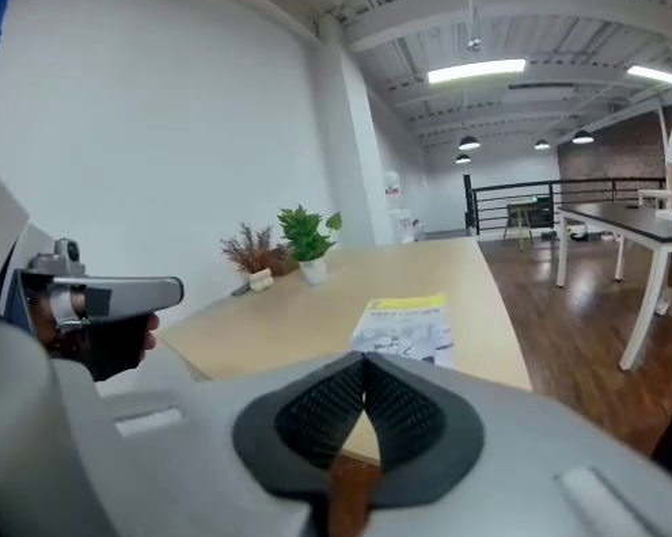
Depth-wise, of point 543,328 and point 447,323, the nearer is point 447,323.
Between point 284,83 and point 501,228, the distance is 396 cm.
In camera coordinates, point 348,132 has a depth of 149 cm.
